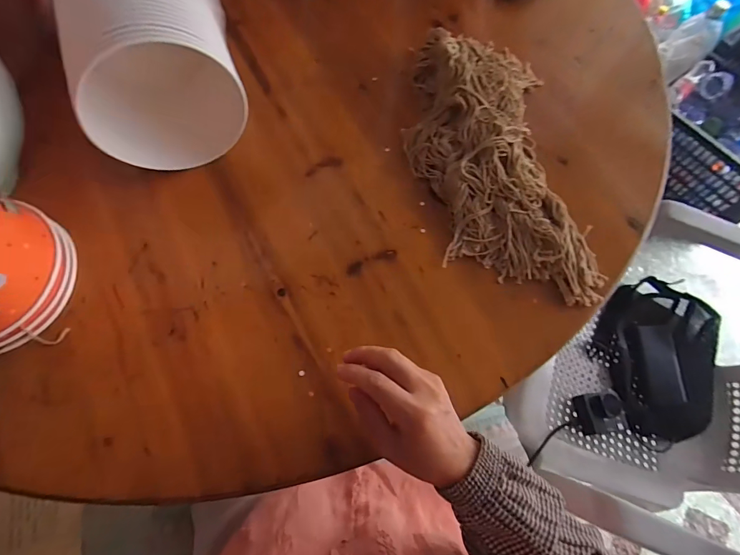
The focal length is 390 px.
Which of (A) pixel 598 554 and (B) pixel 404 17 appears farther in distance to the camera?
(B) pixel 404 17

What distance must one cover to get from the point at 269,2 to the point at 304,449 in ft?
2.112

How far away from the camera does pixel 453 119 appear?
1.626 ft

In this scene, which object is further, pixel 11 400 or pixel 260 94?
pixel 260 94

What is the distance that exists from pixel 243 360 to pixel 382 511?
0.226 meters

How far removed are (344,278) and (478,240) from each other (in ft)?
0.536

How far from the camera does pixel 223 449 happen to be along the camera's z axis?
36.8cm

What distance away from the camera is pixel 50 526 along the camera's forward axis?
86.5 cm

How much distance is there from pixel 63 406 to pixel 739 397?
3.440ft

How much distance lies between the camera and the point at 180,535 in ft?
1.839

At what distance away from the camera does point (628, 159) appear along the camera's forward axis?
55.8 cm

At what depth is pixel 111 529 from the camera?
969 millimetres

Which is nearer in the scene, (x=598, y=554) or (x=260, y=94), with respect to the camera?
(x=598, y=554)

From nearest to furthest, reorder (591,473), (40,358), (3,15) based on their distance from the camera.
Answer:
(40,358), (3,15), (591,473)

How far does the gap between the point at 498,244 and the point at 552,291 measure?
0.079 meters

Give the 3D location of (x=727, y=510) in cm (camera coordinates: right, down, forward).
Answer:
(93.9, 61.3, 102.0)

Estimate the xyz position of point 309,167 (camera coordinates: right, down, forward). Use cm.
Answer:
(-7.6, -13.9, 49.2)

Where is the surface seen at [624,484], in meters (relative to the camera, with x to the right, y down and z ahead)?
(0.464, 0.376, 0.707)

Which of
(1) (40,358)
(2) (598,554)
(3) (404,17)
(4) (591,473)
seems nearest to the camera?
(2) (598,554)

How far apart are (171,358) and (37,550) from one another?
834mm

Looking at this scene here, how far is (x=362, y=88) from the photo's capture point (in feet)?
1.801

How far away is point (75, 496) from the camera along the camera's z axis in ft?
1.134

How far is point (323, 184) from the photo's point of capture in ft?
1.588
